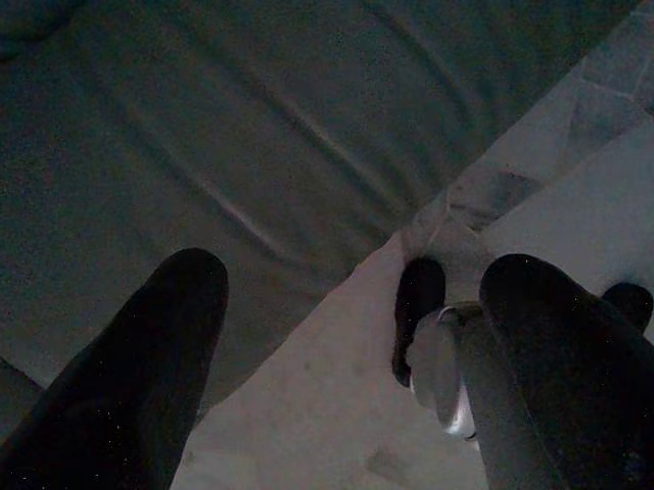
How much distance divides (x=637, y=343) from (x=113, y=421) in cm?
8.0

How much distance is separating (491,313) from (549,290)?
18 millimetres

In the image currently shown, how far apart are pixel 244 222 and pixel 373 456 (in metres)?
0.619

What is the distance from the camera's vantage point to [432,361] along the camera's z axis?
0.356m

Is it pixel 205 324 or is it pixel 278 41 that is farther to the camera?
pixel 278 41

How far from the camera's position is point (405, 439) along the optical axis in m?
0.688

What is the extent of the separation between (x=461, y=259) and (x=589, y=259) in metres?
0.189

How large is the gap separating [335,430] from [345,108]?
623 mm

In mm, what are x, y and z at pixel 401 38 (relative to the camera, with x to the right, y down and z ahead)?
(34, -99, 198)

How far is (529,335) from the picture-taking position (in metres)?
0.081

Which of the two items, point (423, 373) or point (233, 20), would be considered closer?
point (233, 20)

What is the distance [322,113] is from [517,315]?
150 mm

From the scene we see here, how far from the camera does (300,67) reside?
0.202 metres

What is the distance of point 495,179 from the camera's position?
63.4 cm

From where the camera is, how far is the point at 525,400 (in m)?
0.079

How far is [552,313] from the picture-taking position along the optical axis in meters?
0.078

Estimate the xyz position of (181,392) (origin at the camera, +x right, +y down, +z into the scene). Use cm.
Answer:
(-2.6, 2.6, 7.2)

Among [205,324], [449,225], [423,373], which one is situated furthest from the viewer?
[449,225]

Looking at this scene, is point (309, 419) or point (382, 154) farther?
point (309, 419)

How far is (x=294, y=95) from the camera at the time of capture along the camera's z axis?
8.03 inches

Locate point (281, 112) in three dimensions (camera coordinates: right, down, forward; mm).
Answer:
(-24, -65, 205)

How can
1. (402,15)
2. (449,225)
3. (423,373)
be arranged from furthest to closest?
1. (449,225)
2. (423,373)
3. (402,15)

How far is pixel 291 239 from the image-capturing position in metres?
0.224
